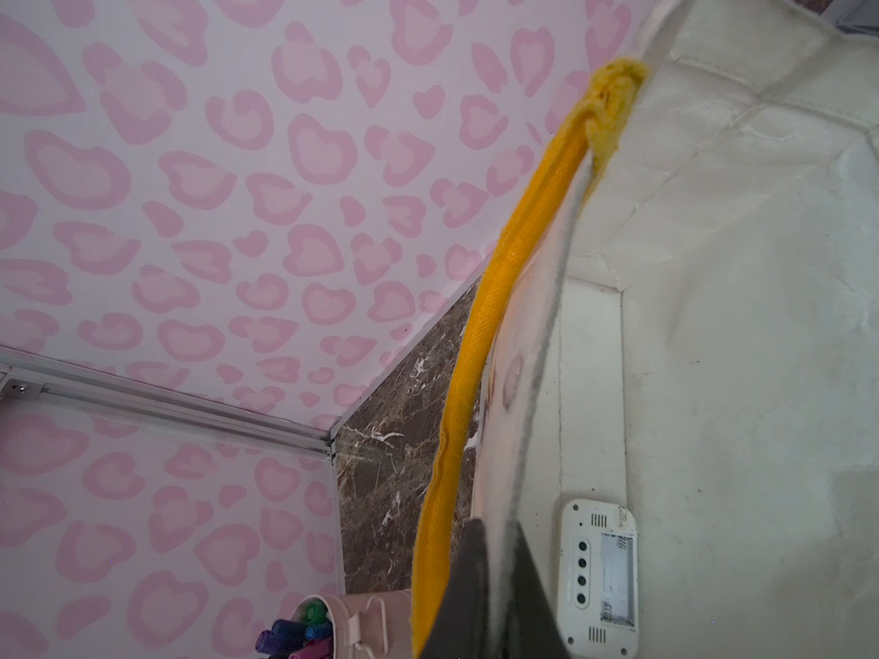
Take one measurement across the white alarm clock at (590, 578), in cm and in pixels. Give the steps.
Real size ≈ 5.8 cm
Edge pixels: (557, 578), (637, 578)
Apparent size = 637 - 557 = 80 px
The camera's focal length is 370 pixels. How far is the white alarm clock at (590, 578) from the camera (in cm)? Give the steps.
Depth = focal length * real size / apparent size = 370 * 5.8 / 80 = 26.8 cm
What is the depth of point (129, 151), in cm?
36.2
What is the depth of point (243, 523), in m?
0.517
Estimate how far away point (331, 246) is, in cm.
48.4
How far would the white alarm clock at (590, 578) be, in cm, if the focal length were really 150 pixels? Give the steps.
Depth = focal length * real size / apparent size = 150 * 5.8 / 80 = 10.9 cm
